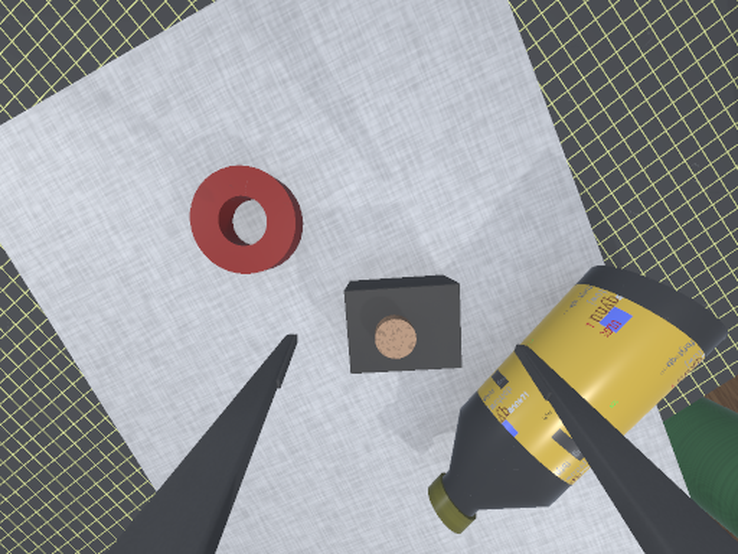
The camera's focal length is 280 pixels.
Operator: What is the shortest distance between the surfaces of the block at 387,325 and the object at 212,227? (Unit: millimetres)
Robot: 45
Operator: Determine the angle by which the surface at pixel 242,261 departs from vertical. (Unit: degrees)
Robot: 90
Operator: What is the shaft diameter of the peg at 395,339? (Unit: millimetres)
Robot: 23
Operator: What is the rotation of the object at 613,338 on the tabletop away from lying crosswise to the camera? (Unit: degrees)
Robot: 51
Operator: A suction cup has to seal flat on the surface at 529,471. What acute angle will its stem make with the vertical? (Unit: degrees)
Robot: 16
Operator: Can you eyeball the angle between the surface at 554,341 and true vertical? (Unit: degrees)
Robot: 15
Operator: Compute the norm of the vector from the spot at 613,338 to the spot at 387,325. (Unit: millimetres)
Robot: 118
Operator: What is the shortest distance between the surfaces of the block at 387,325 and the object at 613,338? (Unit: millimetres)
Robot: 27
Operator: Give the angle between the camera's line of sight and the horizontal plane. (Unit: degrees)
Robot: 82
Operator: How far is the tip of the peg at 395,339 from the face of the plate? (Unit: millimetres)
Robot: 9
